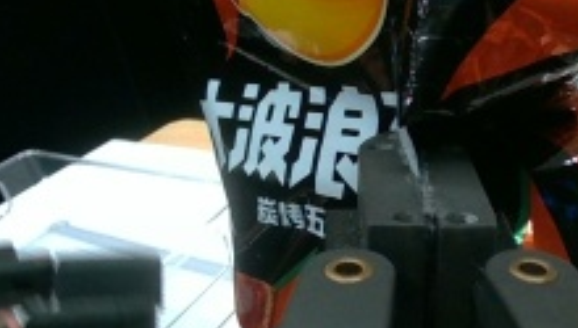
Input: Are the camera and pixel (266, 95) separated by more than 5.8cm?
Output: Yes.
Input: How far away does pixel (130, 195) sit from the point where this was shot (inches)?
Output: ~24.6in.
